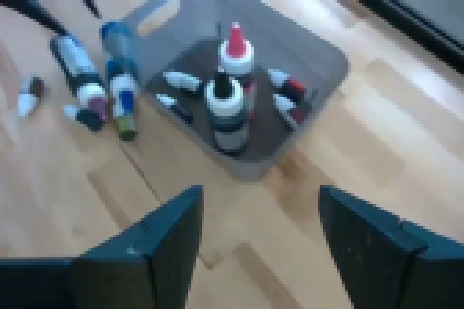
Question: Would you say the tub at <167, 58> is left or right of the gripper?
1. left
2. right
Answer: 1. left

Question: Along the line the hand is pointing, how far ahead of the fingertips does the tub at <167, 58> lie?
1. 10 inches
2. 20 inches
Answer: 1. 10 inches

